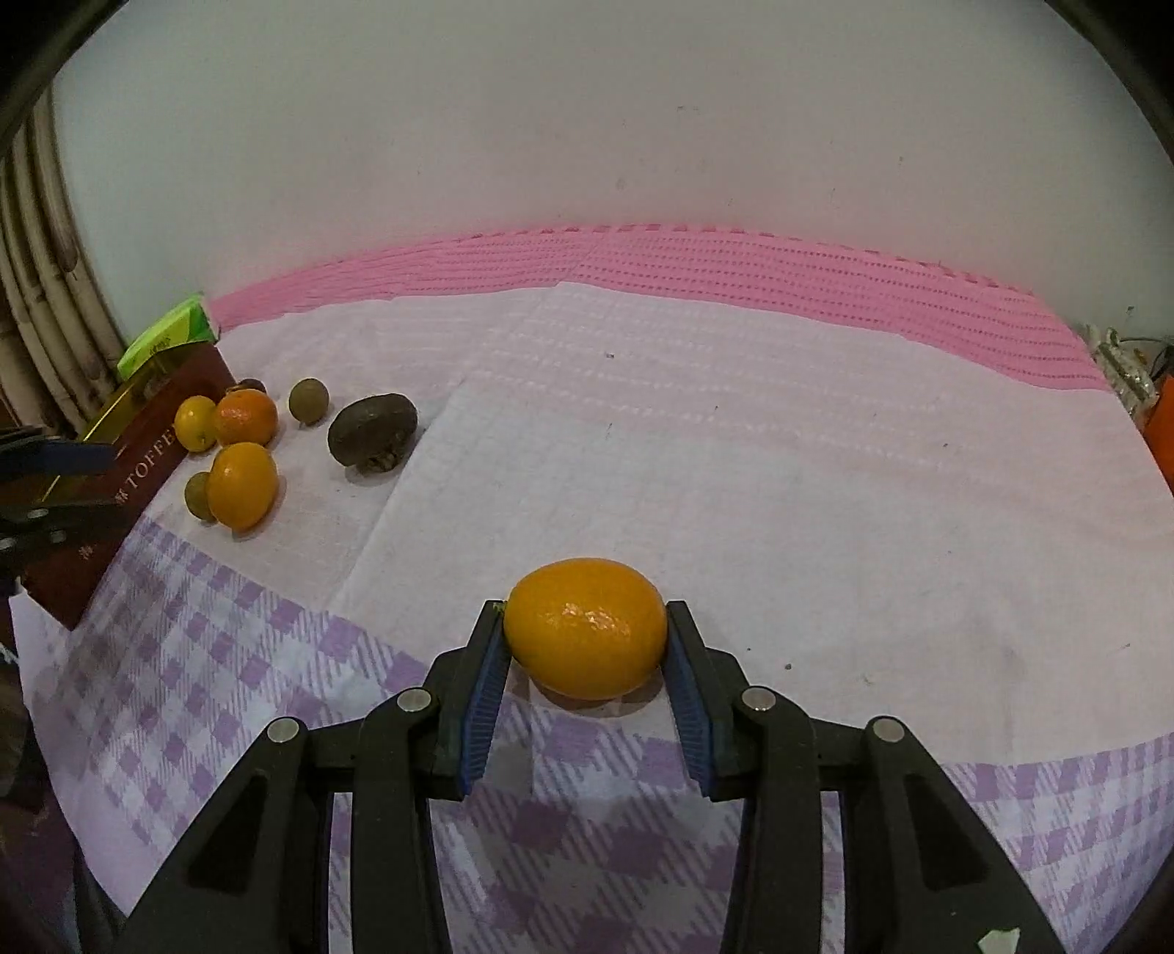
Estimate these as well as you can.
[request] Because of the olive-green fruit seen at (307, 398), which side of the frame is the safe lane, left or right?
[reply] right
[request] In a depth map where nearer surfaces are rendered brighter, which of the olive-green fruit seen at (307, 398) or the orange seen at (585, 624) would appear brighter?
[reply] the orange
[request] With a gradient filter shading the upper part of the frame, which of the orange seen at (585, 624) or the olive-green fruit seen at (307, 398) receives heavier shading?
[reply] the olive-green fruit
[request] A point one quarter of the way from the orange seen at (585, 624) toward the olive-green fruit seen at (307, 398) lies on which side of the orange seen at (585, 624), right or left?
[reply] left
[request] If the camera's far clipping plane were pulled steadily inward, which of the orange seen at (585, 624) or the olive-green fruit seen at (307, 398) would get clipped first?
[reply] the olive-green fruit
